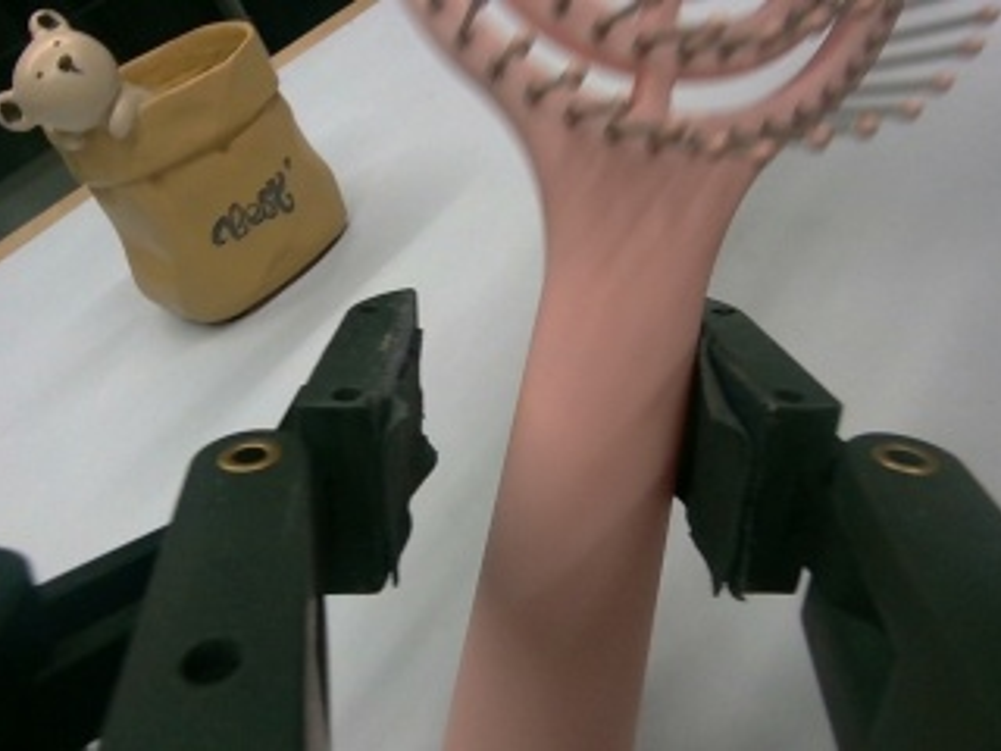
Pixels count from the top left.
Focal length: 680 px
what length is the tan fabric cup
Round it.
That's around 4 inches.
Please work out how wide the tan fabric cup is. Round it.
3 inches or so.
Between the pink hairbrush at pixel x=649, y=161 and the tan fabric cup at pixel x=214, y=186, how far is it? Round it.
Best guess: 7 inches.
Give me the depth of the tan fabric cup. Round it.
It's 9 inches away.
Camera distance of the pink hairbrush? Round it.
About 3 inches from the camera.
